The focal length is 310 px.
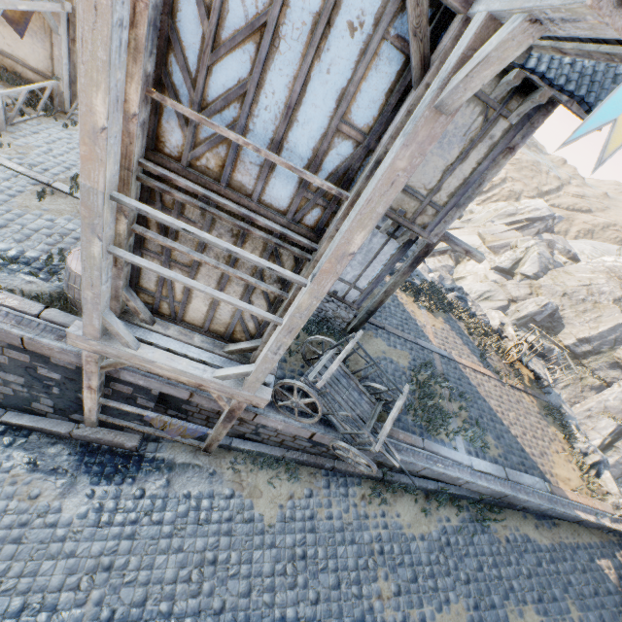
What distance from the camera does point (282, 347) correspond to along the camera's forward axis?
15.9ft

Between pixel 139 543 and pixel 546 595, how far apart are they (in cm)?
1018

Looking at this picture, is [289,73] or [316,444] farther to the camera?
[316,444]

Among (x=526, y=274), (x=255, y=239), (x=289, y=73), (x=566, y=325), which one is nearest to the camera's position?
(x=289, y=73)

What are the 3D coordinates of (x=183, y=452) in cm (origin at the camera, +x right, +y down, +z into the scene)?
(-324, 359, 789)

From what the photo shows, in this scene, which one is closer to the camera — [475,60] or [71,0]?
[475,60]

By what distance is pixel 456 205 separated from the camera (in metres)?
6.39

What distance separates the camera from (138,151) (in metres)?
3.71

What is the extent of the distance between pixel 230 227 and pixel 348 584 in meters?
8.09

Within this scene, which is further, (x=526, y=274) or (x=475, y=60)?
(x=526, y=274)

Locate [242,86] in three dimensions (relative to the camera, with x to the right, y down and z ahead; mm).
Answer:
(-750, -2464, 3406)

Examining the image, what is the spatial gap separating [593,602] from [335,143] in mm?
13028

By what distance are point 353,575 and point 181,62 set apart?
32.4ft

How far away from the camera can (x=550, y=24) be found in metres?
1.73

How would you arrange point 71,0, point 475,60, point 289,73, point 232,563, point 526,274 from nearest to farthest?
1. point 475,60
2. point 289,73
3. point 232,563
4. point 71,0
5. point 526,274

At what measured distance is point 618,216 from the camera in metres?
51.7

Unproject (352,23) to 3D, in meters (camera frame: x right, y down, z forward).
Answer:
(0.40, -2.79, 3.02)

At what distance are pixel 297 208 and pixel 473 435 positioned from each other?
8.89m

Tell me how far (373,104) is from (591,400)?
32.4 metres

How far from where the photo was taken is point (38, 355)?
621cm

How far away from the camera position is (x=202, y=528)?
698 cm

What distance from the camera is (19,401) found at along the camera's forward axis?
22.9ft

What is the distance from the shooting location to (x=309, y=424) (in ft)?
23.4
